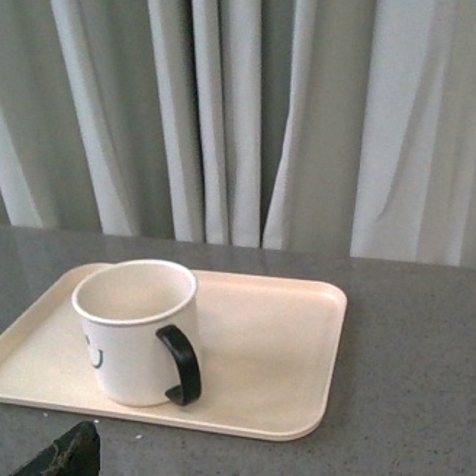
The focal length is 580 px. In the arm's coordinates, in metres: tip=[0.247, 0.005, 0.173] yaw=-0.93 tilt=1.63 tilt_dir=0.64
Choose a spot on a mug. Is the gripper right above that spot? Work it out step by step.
Mug: at (135, 305)
Spot straight below the gripper: below the image
Gap right in the image ~ -0.141 m
Gap up in the image ~ 0.345 m
Image right, in the arm's axes = (cos(yaw), sin(yaw)) = (cos(-0.93), sin(-0.93)) = (0.598, -0.802)
Image up, in the arm's axes = (-sin(yaw), cos(yaw)) = (0.802, 0.598)
Move = gap right * image right + gap up * image up = -0.141 * (0.598, -0.802) + 0.345 * (0.802, 0.598) = (0.192, 0.319) m
Target = tip + move = (0.247, 0.005) + (0.192, 0.319) = (0.439, 0.324) m
Length of the move = sqrt(0.192**2 + 0.319**2) = 0.372 m
Lined up (within 0.02 m)? 0.372 >= 0.02, so no
